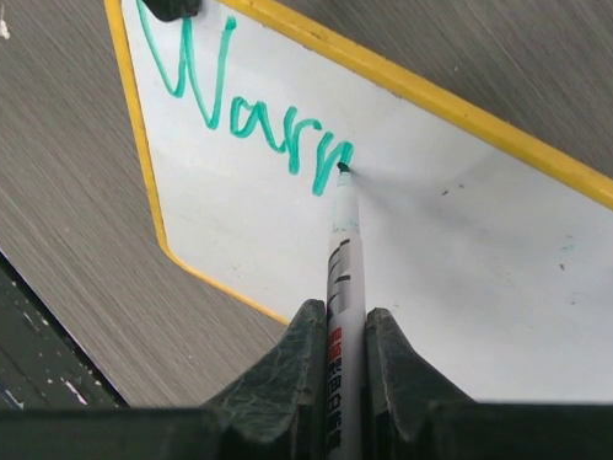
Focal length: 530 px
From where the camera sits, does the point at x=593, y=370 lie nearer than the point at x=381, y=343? No
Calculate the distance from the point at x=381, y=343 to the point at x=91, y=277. 0.300 metres or so.
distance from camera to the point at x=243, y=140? I'd say 0.192 metres.
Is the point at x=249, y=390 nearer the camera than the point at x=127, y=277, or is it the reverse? The point at x=249, y=390.
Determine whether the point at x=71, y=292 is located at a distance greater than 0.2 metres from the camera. Yes
